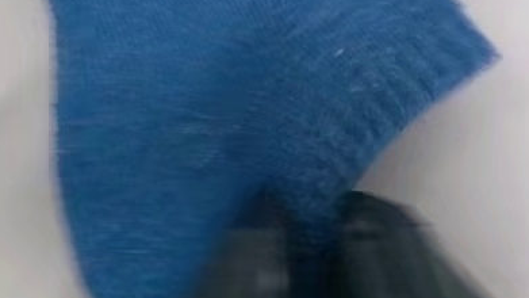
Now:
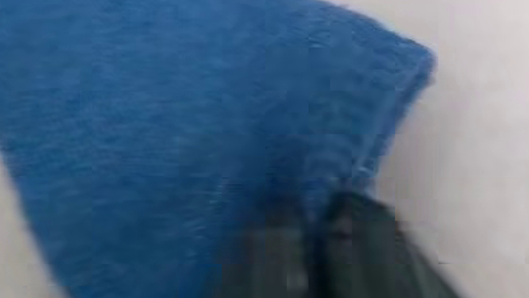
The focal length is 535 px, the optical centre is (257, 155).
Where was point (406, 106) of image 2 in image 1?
moved
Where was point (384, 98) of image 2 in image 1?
moved
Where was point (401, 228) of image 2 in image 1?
on the gripper
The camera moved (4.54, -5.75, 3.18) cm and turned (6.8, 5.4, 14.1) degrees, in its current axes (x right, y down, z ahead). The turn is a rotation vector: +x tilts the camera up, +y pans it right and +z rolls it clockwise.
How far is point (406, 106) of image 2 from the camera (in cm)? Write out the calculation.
Match in image 1: it moved, so can't triangulate
Estimated depth ≈ 10.0 cm
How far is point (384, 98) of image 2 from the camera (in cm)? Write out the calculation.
Match in image 1: it moved, so can't triangulate
Estimated depth ≈ 9.8 cm
